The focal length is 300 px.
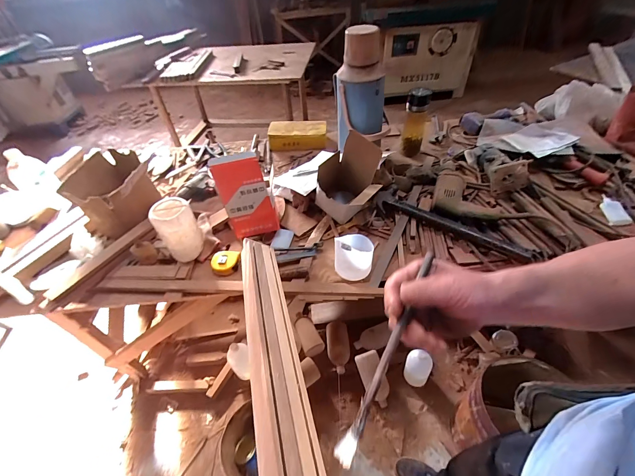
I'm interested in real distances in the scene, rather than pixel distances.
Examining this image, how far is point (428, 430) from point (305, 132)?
122.0 centimetres

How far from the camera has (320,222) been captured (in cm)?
88.2

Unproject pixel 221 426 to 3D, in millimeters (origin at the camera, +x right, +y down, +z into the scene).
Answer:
(-369, 726, 1138)

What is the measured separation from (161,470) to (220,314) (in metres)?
0.601

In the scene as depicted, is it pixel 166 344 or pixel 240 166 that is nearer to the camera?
pixel 240 166

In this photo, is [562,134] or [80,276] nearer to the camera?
[80,276]

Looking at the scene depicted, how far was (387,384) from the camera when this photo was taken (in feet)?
3.908

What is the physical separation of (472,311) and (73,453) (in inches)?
61.16

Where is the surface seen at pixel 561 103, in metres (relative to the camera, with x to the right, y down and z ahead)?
(0.916, -0.504, 1.112)

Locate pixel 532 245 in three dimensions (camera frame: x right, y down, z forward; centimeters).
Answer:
(52.7, 1.8, 72.4)

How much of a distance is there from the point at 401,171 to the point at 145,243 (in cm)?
81.1

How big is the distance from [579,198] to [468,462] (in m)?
0.795

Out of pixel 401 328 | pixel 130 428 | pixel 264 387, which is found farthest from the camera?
pixel 130 428

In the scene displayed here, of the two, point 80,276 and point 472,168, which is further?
point 472,168

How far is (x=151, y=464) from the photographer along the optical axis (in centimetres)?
106.3

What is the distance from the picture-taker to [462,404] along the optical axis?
97.4 centimetres

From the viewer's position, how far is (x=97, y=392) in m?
1.238

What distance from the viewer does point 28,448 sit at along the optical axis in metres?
1.125

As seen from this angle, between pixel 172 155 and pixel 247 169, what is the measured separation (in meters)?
0.622

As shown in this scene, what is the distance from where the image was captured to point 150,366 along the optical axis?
50.74 inches

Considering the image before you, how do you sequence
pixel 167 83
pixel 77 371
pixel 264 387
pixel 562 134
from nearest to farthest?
pixel 264 387 → pixel 562 134 → pixel 77 371 → pixel 167 83

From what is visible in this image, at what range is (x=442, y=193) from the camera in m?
0.841

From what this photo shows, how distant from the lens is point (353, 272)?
0.721 m
